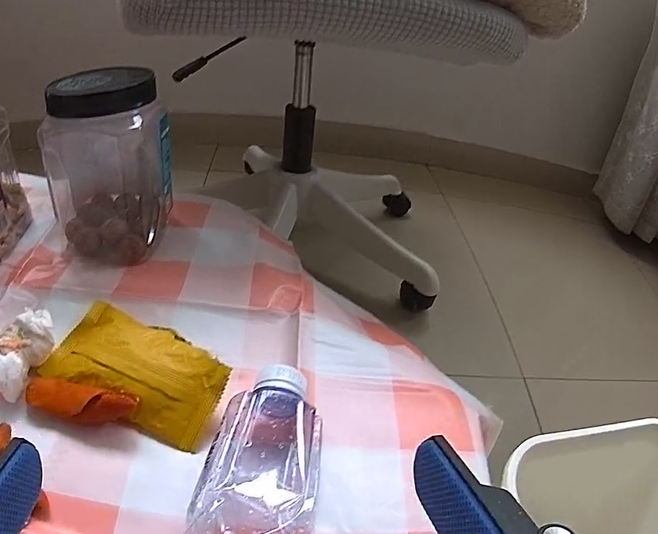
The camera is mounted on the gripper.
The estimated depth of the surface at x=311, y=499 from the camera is 20.8 cm.
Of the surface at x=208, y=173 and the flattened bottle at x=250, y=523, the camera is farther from the surface at x=208, y=173.
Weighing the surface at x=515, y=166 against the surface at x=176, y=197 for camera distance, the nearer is the surface at x=176, y=197.
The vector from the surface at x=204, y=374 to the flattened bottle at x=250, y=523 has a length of 10.7 cm.
